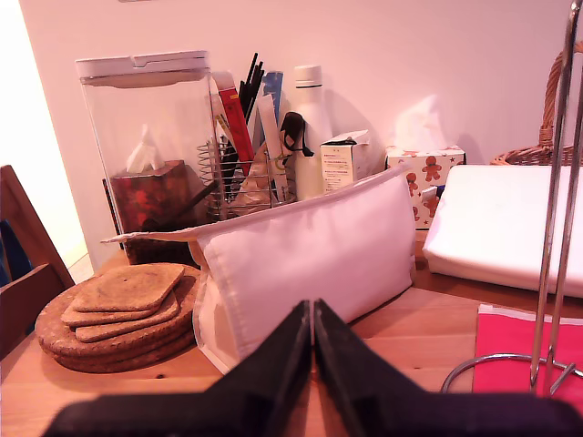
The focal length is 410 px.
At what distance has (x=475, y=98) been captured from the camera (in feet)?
2.216

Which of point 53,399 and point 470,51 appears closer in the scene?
point 53,399

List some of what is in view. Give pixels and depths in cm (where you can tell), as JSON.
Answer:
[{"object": "white pouch", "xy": [310, 255], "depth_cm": 38.6}, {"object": "stand", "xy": [552, 209]}, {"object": "clear container", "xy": [150, 137]}]

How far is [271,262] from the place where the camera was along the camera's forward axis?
0.363 metres

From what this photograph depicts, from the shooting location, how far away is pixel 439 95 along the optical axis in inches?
26.60

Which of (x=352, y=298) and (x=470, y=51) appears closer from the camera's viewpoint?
(x=352, y=298)

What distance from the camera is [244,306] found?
341 millimetres

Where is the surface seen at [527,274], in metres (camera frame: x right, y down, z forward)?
(0.235, 0.052, 0.422)

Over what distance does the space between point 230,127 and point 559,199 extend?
1.435ft

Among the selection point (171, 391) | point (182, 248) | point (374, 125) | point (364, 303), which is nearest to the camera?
point (171, 391)

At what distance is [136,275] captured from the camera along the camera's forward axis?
465mm

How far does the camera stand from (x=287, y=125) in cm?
63.3

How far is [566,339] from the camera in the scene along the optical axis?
15.11 inches

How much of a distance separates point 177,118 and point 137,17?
0.628 feet

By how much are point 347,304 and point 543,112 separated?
512 millimetres

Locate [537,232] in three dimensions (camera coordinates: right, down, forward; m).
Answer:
(0.259, 0.010, 0.447)

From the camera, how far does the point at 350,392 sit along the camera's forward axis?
0.078 meters

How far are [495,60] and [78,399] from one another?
0.710m
